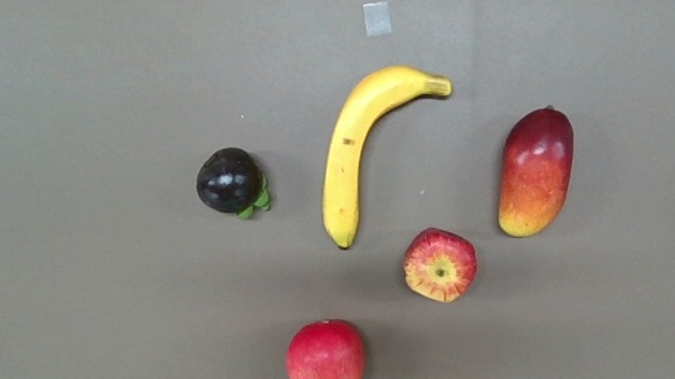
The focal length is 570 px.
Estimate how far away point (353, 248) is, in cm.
58.0
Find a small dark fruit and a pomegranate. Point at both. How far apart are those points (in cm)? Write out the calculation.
Small dark fruit: at (230, 179), depth: about 51.7 cm
Pomegranate: at (324, 353), depth: about 53.3 cm
Offset across the image: about 18.2 cm
Depth offset = 53.3 - 51.7 = 1.6 cm
Distance = sqrt(offset across the image^2 + depth offset^2) = sqrt(18.2^2 + 1.6^2) = 18.3 cm
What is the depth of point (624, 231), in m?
0.57
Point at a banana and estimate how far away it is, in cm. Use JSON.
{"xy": [390, 87], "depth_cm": 52.5}
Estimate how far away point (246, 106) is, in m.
0.56
